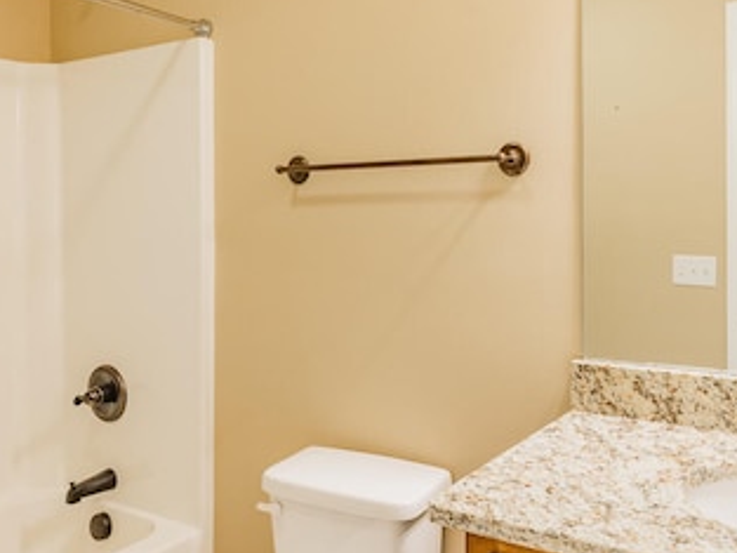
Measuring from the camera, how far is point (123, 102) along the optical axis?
7.54ft

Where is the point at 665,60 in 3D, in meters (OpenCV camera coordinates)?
(0.61, -0.44, 1.41)

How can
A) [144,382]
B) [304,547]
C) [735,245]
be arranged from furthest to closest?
[144,382] → [304,547] → [735,245]

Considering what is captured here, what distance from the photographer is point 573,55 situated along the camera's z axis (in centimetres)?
146

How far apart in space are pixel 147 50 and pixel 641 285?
158cm

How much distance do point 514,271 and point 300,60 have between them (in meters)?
0.81

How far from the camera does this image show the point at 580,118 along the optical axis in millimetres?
1467

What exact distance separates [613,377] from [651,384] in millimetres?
76

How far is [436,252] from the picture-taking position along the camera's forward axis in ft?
5.57

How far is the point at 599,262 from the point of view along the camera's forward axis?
58.0 inches

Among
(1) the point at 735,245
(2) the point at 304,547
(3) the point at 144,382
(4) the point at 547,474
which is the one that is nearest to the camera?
(4) the point at 547,474

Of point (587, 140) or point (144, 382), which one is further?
point (144, 382)

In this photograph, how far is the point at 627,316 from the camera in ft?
4.77

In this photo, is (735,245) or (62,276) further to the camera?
(62,276)

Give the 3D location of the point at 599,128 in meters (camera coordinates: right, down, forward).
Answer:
(0.48, -0.31, 1.45)

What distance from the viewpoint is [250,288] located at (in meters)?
2.06

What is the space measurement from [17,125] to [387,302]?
4.87 feet

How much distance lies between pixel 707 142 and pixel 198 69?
4.50ft

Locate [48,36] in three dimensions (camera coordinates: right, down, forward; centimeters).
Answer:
(-109, -84, 260)

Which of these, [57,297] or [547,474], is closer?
[547,474]

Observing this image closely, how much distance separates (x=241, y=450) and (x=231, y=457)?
45mm

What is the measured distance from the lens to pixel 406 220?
174 centimetres

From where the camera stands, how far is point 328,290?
1898mm
